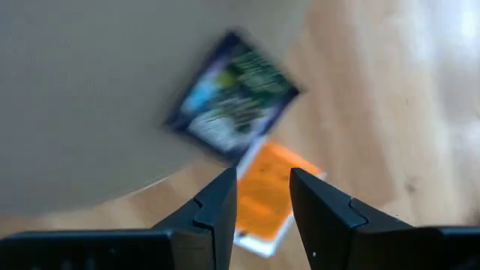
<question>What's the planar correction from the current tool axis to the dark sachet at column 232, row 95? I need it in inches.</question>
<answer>Left 0.7 in; up 0.9 in.</answer>
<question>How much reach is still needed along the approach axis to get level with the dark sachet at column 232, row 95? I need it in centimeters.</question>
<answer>Approx. 6.4 cm.</answer>
